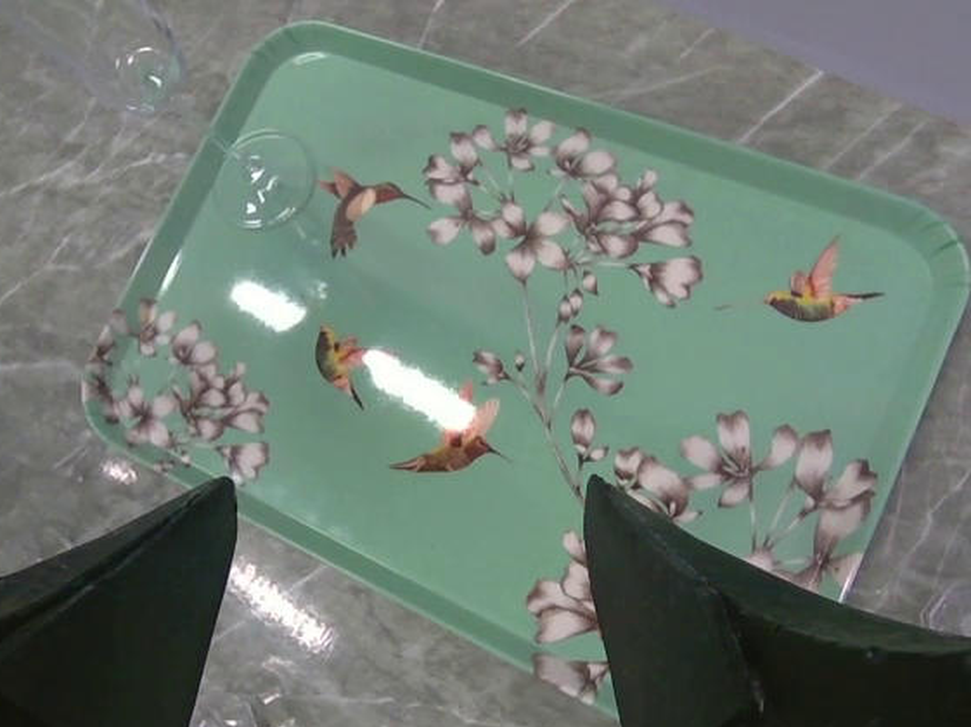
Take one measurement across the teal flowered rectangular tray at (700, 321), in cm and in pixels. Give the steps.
Physical size ≈ 44.7 cm
Edge pixels: (170, 209), (881, 507)
Size in the image = √((881 − 170)² + (507 − 209)²) = 771 px
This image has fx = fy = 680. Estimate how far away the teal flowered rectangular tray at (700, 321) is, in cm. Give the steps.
Depth = focal length × physical size ÷ size in the image = 680 × 44.7 ÷ 771 = 39.4 cm
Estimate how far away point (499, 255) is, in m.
0.406
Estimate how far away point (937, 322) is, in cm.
34.7
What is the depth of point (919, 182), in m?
0.371
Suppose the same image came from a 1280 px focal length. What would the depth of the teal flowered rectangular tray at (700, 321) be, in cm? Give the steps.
Depth = focal length × physical size ÷ size in the image = 1280 × 44.7 ÷ 771 = 74.2 cm
